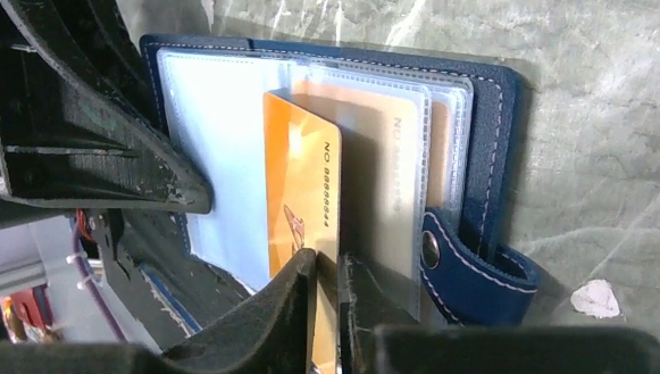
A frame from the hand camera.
What's the depth to the surface at 444,90?
Answer: About 11.7 cm
distance camera the surface at 41,183
Answer: About 20.9 cm
Estimate how far from the lens the surface at 145,315 is.
Answer: About 35.7 cm
